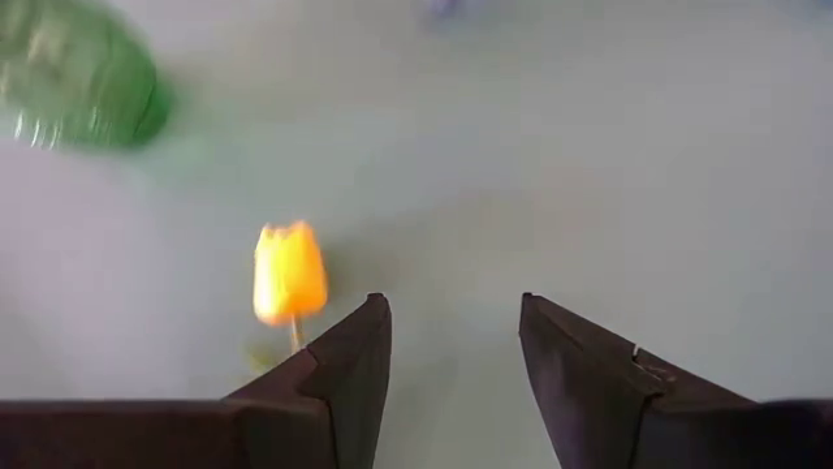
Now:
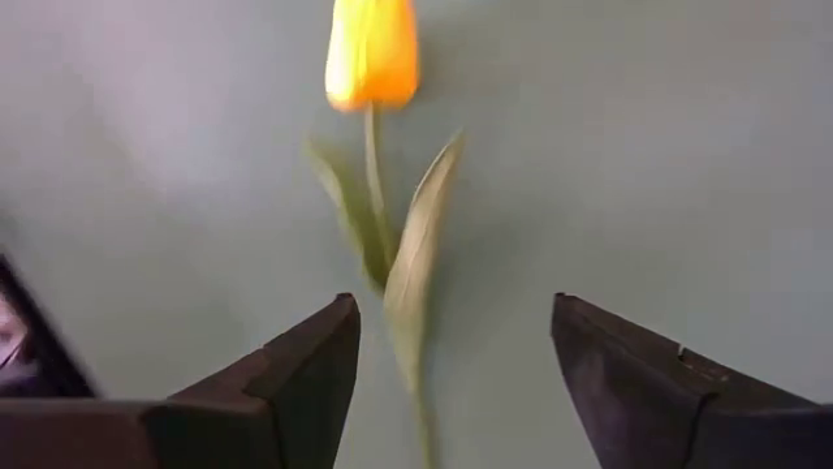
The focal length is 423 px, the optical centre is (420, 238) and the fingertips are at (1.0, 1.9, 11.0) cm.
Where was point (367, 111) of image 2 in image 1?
[291, 321]
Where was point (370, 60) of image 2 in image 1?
[289, 288]
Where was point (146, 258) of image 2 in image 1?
out of view
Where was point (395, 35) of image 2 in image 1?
[305, 266]
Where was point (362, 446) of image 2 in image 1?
out of view
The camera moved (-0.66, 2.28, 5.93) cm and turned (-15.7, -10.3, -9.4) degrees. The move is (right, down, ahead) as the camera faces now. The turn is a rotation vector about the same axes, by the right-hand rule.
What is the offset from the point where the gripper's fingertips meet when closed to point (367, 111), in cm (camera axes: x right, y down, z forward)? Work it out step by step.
In image 1: (291, 321)
Lens distortion: small
Corrected for the turn = (291, 321) rotated by (15.7, 10.3, 9.4) degrees = (370, 188)
Parallax in y = 188 - 111 = 77 px
Pixels from centre = 188 - 238 = -50 px
Depth = (focal length · move down - pixels from centre · move ahead) / parallax = (423 · 2.28 - (-50) · 5.93) / 77 = (964.44 - (-296.5)) / 77 = 1260.94 / 77 = 16.4 cm
Right of the camera = (x - centre x) · depth / focal length = (367 - 420) · 16.4 / 423 = -2.1 cm
Down from the camera = (y - centre y) · depth / focal length = (111 - 238) · 16.4 / 423 = -4.9 cm
From the fingertips = (right, down, depth) - fingertips = (-2.1, -4.9, 16.4) - (1.0, 1.9, 11.0) = (-3.1, -6.8, 5.4) cm
Between the fingers? no
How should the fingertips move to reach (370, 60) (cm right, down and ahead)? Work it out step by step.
In image 1: (289, 288)
Lens distortion: small
Corrected for the turn = (289, 288) rotated by (15.7, 10.3, 9.4) degrees = (371, 156)
Parallax in y = 156 - 60 = 96 px
Pixels from centre = 156 - 238 = -82 px
Depth = (focal length · move down - pixels from centre · move ahead) / parallax = (423 · 2.28 - (-82) · 5.93) / 96 = (964.44 - (-486.26)) / 96 = 1450.7 / 96 = 15.1 cm
Right of the camera = (x - centre x) · depth / focal length = (370 - 420) · 15.1 / 423 = -1.8 cm
Down from the camera = (y - centre y) · depth / focal length = (60 - 238) · 15.1 / 423 = -6.4 cm
From the fingertips = (right, down, depth) - fingertips = (-1.8, -6.4, 15.1) - (1.0, 1.9, 11.0) = (-2.8, -8.3, 4.1) cm
Between the fingers? no
